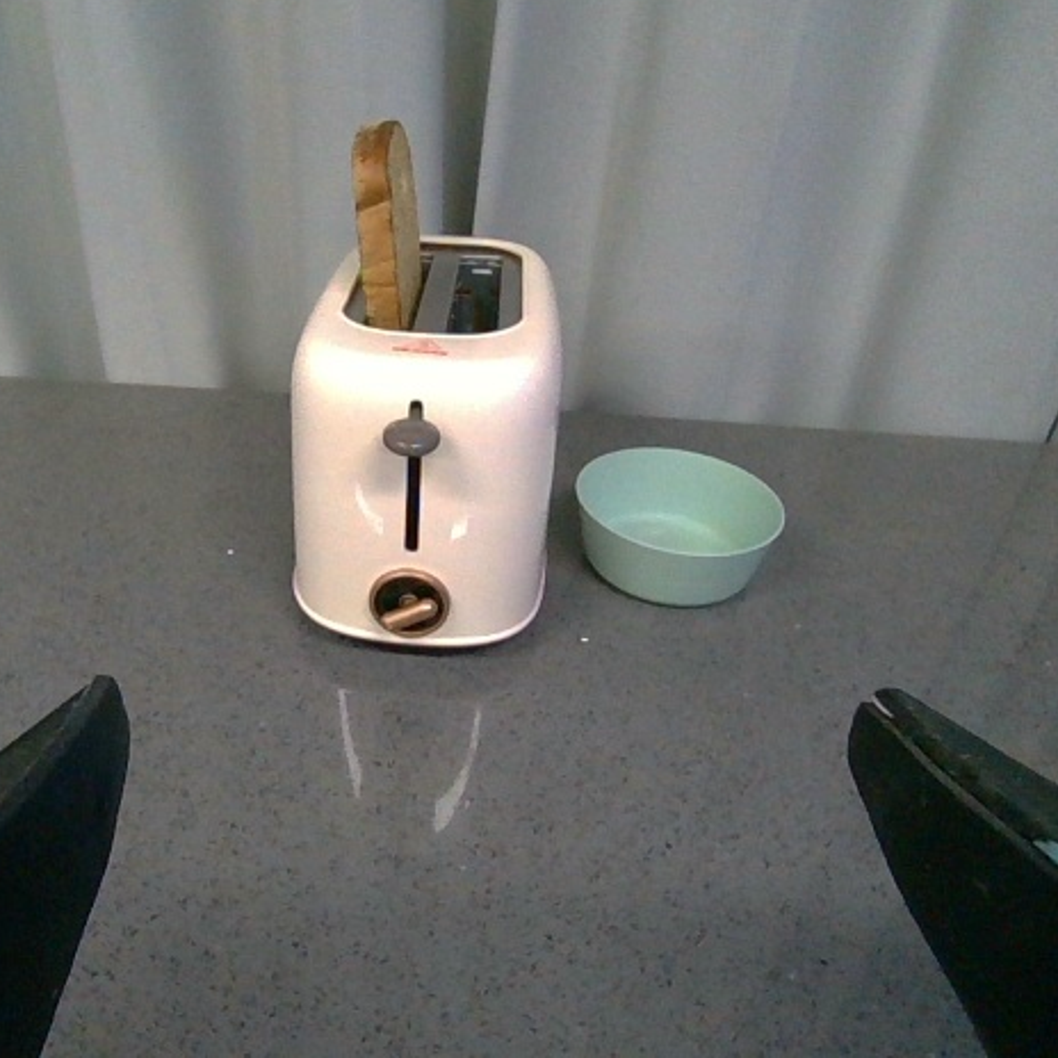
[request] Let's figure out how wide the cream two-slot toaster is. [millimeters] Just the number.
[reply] 122
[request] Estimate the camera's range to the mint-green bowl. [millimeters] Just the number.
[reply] 585
